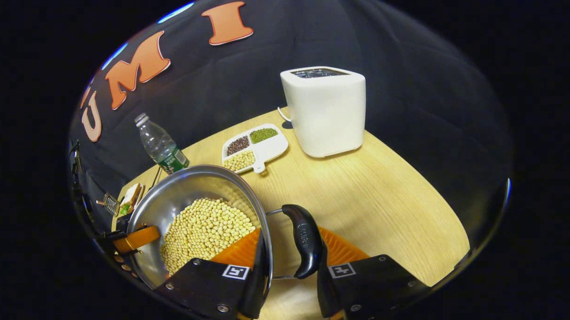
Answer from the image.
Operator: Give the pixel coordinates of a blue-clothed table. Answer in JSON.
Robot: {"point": null}
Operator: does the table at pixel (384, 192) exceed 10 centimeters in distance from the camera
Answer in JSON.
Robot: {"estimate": true}
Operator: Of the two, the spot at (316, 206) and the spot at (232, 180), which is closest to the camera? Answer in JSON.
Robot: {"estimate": "spot at (232, 180)"}
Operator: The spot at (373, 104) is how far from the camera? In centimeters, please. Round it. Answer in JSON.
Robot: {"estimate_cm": 54}
